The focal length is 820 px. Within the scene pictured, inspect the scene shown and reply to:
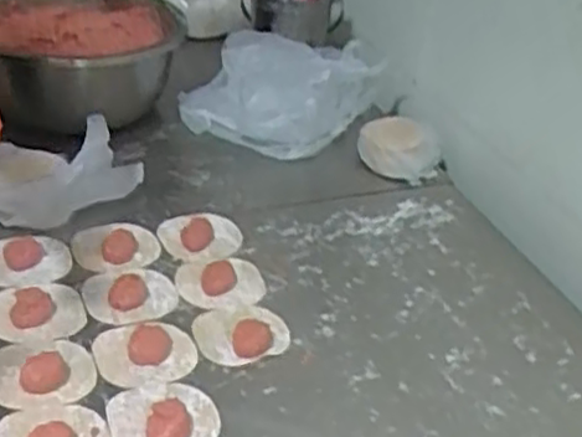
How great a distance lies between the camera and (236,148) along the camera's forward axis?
3.406 feet

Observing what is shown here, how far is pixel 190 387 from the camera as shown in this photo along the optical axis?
0.701 metres

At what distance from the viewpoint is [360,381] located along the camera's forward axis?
724mm

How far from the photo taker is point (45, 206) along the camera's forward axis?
878mm

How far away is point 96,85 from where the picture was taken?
1019 mm

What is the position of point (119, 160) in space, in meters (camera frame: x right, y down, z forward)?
(-0.199, -0.067, 0.953)

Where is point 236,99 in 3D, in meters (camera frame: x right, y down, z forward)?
(-0.074, -0.160, 1.106)

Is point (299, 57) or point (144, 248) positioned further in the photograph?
point (299, 57)

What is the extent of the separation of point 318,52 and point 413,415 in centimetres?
58.4

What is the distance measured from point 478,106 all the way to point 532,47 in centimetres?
13.8

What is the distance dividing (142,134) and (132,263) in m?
0.324

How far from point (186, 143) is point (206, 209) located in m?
0.152

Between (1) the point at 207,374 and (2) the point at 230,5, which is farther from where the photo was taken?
(2) the point at 230,5

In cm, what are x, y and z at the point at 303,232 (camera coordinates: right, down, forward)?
(1.3, 1.5, 89.2)

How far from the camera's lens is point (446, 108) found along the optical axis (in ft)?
3.475

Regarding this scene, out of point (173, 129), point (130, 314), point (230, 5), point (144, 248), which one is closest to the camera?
point (130, 314)

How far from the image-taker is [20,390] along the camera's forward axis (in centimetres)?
66.7

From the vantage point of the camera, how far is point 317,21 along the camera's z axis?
1182 mm

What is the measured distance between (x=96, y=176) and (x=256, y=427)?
1.147 ft

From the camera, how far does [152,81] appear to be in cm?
105.4

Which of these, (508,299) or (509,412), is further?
(508,299)

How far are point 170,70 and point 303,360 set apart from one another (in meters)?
0.503

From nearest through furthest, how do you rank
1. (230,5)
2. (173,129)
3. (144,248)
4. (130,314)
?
(130,314)
(144,248)
(173,129)
(230,5)
